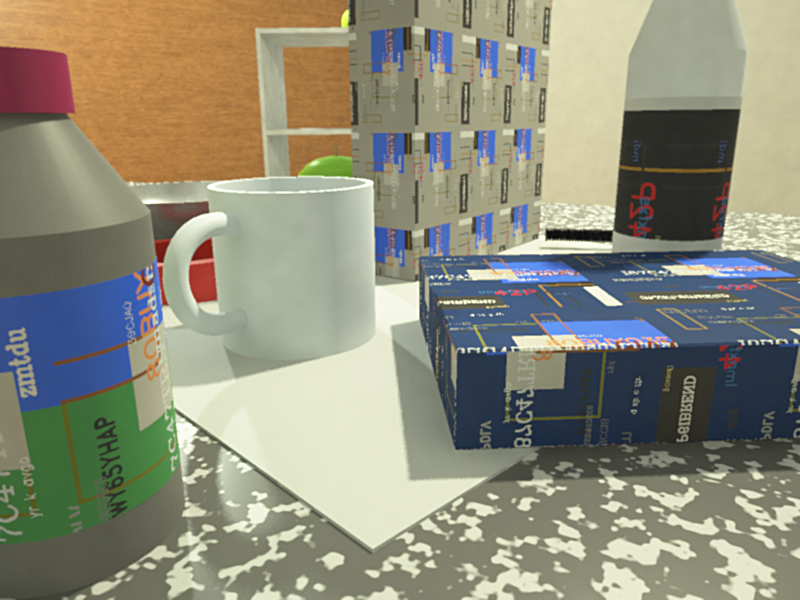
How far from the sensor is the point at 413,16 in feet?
1.218

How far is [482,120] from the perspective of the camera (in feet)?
1.483

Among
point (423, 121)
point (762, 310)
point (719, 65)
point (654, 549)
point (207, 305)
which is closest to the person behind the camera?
point (654, 549)

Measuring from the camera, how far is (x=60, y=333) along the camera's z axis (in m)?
0.133

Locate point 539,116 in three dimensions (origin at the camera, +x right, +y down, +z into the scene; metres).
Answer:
(0.118, -0.155, 0.524)

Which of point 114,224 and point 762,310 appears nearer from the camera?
point 114,224

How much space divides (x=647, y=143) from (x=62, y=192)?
29.5 centimetres

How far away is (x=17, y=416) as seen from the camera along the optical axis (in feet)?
0.436

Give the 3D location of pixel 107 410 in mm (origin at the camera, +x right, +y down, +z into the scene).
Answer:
(-67, 25, 143)

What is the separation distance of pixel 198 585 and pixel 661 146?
0.987 feet

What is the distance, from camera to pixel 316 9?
4.071 m

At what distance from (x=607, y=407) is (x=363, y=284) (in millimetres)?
132

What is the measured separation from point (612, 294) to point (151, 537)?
18.9 cm

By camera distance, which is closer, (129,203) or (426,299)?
(129,203)

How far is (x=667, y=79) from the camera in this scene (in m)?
0.321

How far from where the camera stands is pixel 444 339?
0.226 m

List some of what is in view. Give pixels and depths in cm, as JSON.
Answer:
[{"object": "mug", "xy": [282, 266], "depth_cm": 27.1}]

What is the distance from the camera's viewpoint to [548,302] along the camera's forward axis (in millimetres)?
244
